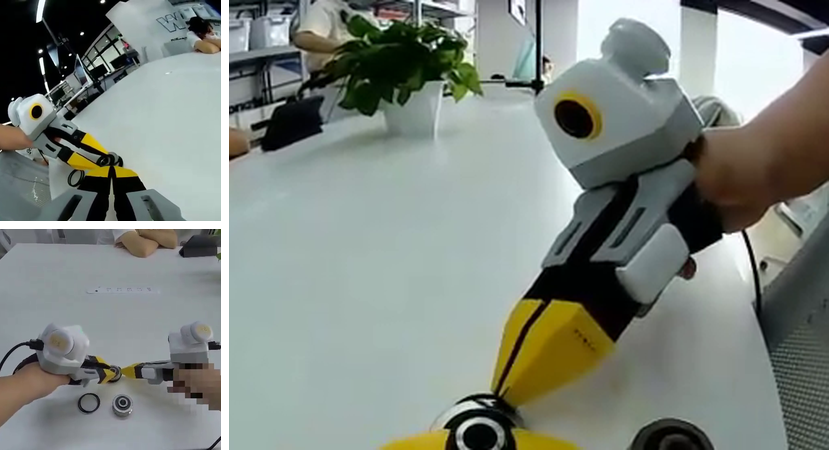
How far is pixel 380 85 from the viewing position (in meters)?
0.649

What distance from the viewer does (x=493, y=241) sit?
0.970 feet

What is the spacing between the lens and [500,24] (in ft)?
15.780

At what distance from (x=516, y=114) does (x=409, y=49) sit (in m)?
0.506

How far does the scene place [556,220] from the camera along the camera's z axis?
342mm

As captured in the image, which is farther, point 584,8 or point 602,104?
point 584,8

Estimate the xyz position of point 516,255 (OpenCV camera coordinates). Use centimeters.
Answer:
(-1.0, 2.4, 27.7)

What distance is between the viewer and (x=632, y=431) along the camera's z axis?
13.7cm

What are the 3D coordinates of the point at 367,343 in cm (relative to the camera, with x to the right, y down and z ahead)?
(-9.5, 6.8, 17.6)

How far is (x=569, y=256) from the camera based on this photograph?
17.3 centimetres

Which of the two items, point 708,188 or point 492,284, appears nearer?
point 708,188

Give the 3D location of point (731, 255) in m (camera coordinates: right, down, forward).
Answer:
(0.210, 0.023, 0.310)

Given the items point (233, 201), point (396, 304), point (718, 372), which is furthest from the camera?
point (233, 201)

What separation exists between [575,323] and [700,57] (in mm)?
5611

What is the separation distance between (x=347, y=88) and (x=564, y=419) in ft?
2.529

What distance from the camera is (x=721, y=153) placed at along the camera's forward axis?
0.175m

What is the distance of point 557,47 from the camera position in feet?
15.816

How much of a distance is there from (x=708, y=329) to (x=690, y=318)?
16mm

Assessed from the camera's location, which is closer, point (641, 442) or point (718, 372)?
point (641, 442)

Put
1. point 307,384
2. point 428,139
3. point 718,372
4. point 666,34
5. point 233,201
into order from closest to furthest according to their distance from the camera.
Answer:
point 307,384, point 718,372, point 233,201, point 428,139, point 666,34

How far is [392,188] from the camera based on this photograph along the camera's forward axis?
0.417m

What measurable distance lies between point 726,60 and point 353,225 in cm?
563.8

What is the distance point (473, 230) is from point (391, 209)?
109 mm
